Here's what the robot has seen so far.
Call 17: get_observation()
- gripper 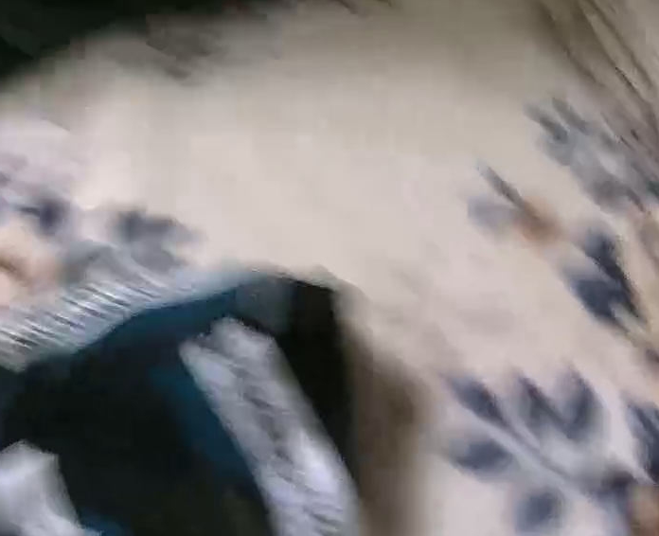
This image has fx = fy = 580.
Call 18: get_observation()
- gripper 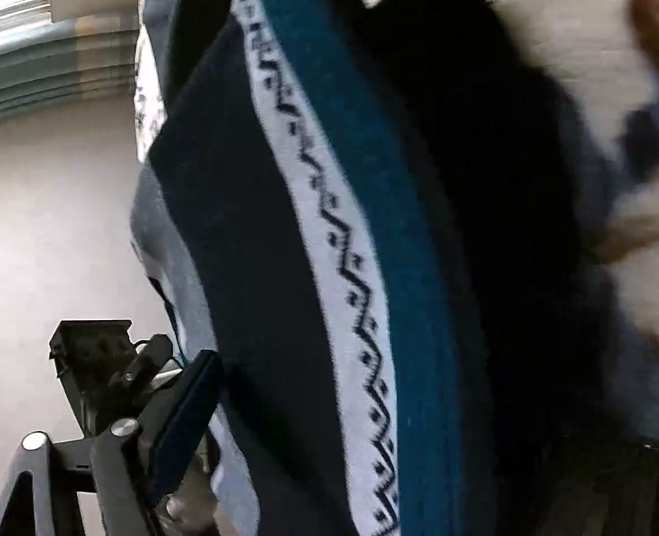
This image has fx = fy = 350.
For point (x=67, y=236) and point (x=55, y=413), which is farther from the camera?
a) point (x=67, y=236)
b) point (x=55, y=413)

a) point (x=67, y=236)

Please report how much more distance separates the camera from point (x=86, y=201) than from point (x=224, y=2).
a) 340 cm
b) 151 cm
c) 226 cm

b) 151 cm

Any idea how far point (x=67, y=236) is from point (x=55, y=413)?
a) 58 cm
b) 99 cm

b) 99 cm

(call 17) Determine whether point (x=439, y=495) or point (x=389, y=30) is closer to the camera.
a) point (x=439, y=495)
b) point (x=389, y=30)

a) point (x=439, y=495)

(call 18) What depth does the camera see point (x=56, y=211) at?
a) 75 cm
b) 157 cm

b) 157 cm

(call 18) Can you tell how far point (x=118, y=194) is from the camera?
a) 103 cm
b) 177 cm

b) 177 cm

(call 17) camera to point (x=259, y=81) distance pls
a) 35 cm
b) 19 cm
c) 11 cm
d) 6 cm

a) 35 cm

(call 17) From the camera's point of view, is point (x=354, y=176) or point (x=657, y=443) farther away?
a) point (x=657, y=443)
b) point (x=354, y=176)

b) point (x=354, y=176)

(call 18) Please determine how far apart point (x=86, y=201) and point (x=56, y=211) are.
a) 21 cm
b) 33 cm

a) 21 cm

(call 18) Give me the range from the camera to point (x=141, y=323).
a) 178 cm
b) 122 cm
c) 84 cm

a) 178 cm

